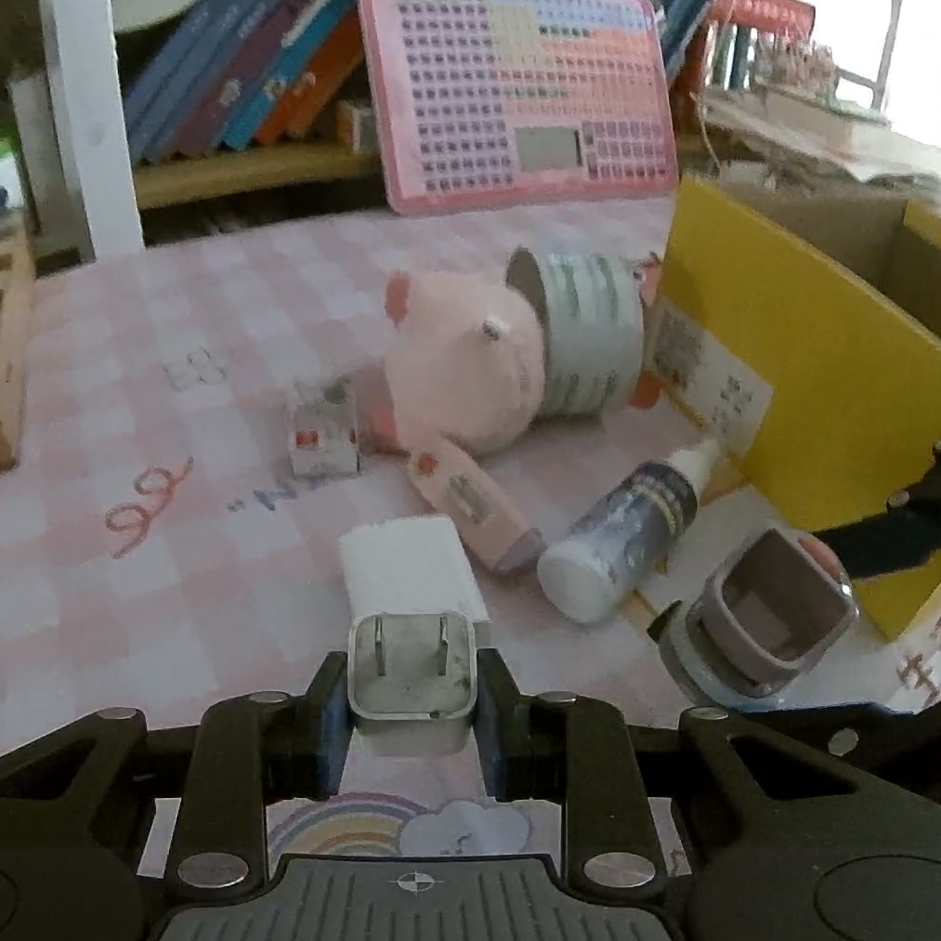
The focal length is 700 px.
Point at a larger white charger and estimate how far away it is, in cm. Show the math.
Position in the image: (412, 570)
Edges: (350, 600), (474, 576)
Apparent size = √((474 - 350)² + (600 - 576)²) = 126 px
Physical size ≈ 4.4 cm
Distance from the camera = focal length · physical size / apparent size = 700 · 4.4 / 126 = 24.4 cm
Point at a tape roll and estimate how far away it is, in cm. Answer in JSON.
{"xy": [589, 333], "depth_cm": 29.2}
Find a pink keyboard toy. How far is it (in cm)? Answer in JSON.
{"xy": [515, 106], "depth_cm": 53.7}
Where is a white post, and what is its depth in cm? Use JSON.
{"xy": [83, 55], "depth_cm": 36.5}
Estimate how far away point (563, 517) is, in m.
0.298
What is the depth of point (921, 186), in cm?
55.0
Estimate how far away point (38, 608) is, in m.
0.251
